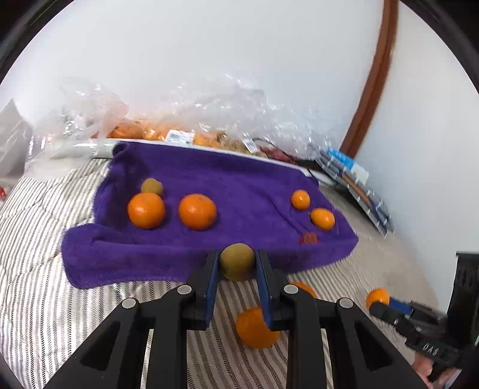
**Would `dist(the large round orange located at (197, 209)) < dist(the bright orange located at (251, 329))` evaluate to true, with dist measured from the camera?**
No.

**By the rule that equal-sized things look smaller with distance, which of two equal-sized objects at these positions would seem largest, the bright orange located at (251, 329) or the large round orange located at (197, 209)?**
The bright orange.

